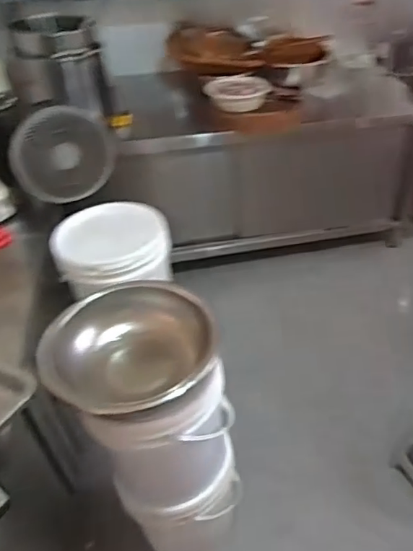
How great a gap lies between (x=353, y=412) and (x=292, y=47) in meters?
1.814

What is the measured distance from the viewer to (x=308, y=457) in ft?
6.848

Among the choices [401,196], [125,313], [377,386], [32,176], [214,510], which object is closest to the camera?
[125,313]

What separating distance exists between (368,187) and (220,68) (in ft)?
3.081

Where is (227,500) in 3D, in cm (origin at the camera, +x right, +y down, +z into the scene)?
(6.9, 66.0, 145.6)

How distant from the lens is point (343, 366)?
6.823 feet

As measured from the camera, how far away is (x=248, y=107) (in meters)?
2.220

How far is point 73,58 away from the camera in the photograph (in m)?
2.043

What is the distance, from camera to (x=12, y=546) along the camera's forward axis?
132.5 cm

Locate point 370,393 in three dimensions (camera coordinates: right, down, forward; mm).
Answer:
(692, 494, 1986)

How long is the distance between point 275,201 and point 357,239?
530mm

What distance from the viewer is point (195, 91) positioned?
243.0 centimetres

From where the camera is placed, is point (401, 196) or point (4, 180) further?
point (401, 196)

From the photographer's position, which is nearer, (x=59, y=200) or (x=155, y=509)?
(x=155, y=509)

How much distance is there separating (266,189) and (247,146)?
23.5cm

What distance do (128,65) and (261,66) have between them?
0.650 meters

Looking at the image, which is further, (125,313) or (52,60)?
(52,60)

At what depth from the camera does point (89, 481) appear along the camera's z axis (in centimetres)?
163.8

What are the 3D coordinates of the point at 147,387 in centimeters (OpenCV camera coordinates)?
(-12.5, 25.9, 117.9)

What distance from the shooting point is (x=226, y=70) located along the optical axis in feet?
7.955

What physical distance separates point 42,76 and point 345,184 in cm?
144.7

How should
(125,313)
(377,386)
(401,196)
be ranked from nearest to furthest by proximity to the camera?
(125,313) < (377,386) < (401,196)

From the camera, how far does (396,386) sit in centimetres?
189.8
